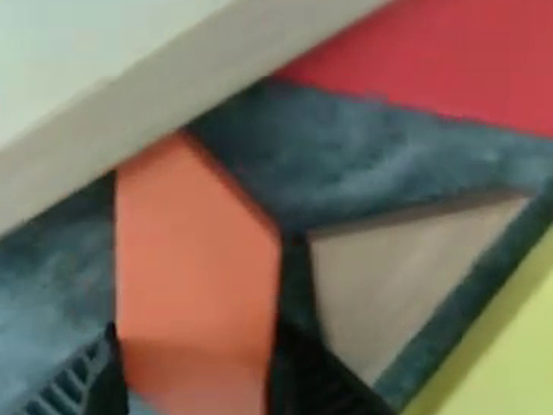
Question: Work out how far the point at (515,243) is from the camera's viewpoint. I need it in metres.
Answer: 0.119

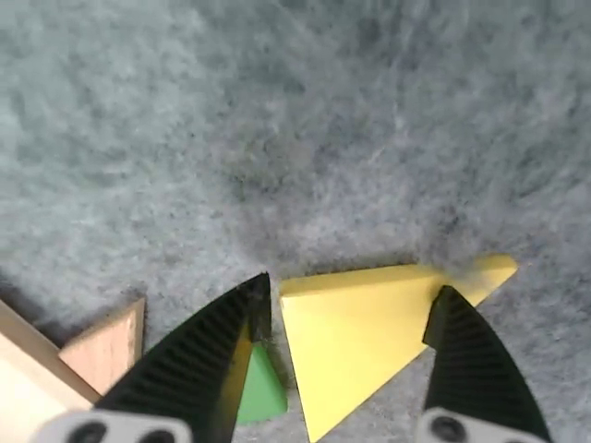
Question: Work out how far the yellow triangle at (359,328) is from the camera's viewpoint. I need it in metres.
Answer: 0.123

